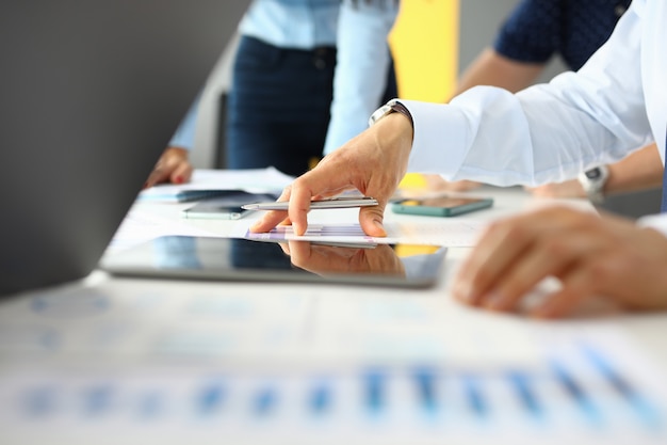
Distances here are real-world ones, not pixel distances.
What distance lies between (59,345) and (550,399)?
8.4 inches

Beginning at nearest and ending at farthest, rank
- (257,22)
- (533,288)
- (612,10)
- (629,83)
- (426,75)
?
(533,288)
(629,83)
(612,10)
(257,22)
(426,75)

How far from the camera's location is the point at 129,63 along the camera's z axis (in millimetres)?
383

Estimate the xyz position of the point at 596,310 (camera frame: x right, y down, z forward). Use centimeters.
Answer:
(14, 5, 34)

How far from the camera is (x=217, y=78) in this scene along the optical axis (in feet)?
10.2

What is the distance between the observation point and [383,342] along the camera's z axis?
0.92ft

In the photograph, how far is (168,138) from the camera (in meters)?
0.43

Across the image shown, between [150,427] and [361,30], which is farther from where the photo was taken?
[361,30]

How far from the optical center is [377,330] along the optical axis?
30cm

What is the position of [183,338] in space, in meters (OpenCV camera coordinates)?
(-0.07, 0.05, 0.28)

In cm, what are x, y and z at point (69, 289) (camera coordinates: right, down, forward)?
(-16, 4, 38)

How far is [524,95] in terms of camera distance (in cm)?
94

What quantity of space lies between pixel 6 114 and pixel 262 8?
148 cm

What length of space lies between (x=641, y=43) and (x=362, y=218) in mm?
460

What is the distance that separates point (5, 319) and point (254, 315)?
13cm

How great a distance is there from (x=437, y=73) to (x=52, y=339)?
2.79 metres

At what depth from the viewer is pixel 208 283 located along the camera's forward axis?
0.39 m

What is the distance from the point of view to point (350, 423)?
0.70 ft

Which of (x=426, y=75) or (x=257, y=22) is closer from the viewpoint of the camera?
(x=257, y=22)

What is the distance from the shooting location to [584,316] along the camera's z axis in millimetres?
325

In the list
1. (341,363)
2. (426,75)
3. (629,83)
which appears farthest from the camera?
(426,75)

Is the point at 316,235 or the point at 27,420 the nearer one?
the point at 27,420

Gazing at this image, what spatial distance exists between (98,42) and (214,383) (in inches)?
9.0
